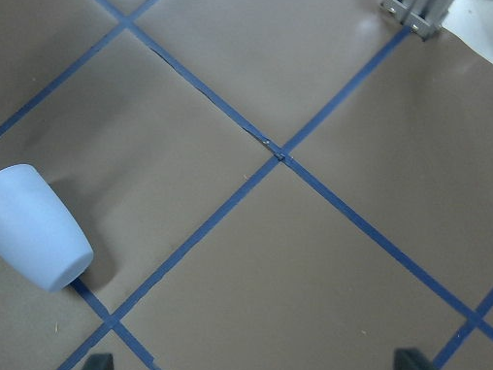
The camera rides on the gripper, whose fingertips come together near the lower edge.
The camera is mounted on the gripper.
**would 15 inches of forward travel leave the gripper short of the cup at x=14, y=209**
No

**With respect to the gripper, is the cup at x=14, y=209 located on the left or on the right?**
Left

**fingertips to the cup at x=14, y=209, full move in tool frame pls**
Left 7.5 inches; up 1.0 inches; forward 9.2 inches

